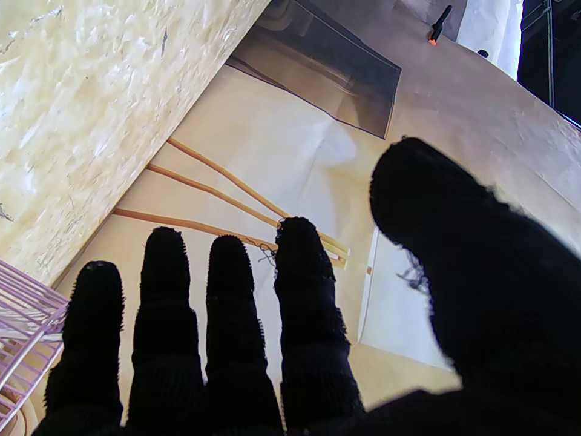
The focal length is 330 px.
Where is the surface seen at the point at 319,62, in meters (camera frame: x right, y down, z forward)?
(0.067, -0.368, 0.790)

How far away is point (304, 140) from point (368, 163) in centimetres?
13.5

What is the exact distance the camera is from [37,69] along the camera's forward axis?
184 millimetres

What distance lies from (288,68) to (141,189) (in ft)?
1.440

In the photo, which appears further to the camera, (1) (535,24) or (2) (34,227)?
(1) (535,24)

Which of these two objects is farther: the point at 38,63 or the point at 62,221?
the point at 62,221

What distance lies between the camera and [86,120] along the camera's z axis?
26.9 cm

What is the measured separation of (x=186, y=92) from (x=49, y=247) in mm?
306

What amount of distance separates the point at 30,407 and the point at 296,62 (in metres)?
0.777

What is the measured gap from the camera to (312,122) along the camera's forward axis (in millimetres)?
679

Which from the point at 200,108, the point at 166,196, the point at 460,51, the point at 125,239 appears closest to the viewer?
the point at 125,239

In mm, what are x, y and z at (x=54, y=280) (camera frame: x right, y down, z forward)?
(-306, 81, 398)

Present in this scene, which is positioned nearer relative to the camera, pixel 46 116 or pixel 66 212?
pixel 46 116

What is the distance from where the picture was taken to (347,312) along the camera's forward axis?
0.507 metres

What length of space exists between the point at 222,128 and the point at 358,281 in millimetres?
356

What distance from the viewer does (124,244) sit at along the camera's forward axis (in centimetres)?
46.6

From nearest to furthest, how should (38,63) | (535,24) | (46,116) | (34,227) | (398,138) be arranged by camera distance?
(38,63) < (46,116) < (34,227) < (398,138) < (535,24)

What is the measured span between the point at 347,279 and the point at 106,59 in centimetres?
43.1

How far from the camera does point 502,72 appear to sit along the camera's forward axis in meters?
1.079

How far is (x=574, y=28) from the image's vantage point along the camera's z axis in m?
3.433

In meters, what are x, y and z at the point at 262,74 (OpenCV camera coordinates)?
(-0.062, -0.306, 0.702)

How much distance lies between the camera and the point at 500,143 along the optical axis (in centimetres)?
87.8

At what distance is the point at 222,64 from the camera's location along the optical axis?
2.037 ft
